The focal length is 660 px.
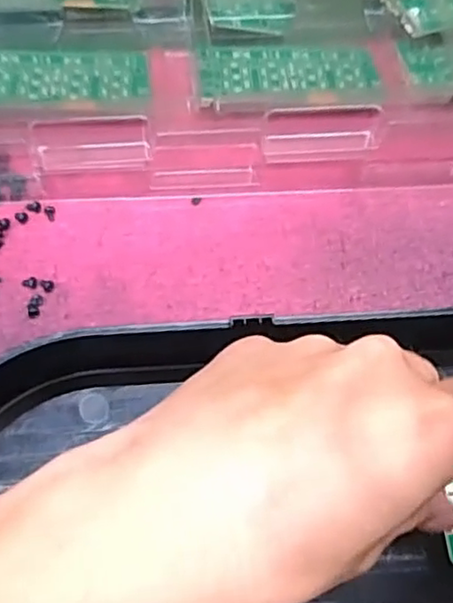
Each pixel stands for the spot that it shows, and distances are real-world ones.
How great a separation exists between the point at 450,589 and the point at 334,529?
113 millimetres

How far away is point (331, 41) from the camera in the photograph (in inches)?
13.93

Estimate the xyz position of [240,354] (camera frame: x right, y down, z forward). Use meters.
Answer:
(0.004, 0.016, 0.201)

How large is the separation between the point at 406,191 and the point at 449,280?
0.158 ft

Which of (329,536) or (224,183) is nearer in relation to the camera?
(329,536)

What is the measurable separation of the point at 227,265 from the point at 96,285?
0.06 m

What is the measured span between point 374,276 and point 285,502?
163mm

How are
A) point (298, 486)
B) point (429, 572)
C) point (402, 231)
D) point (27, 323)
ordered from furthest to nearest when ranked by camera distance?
1. point (402, 231)
2. point (27, 323)
3. point (429, 572)
4. point (298, 486)

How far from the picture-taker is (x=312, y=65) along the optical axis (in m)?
0.34

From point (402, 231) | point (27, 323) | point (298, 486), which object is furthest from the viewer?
point (402, 231)

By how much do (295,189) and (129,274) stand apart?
92mm

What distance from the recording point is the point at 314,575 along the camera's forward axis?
16.3 cm

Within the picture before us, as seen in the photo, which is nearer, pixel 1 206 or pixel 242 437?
pixel 242 437

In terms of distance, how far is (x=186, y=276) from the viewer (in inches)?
11.53

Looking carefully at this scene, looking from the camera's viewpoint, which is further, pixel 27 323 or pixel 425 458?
pixel 27 323

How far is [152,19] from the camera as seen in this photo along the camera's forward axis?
0.33m

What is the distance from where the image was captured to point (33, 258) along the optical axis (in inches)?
11.39

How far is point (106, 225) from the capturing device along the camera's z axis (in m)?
0.30

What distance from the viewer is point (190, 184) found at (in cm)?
31.2

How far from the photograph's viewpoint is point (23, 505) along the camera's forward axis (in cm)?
16.1

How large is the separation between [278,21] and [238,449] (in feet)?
0.87

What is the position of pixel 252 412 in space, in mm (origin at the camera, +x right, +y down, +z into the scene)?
(7, 29, 172)

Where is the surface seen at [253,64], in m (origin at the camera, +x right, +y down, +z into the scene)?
(0.014, -0.120, 0.336)
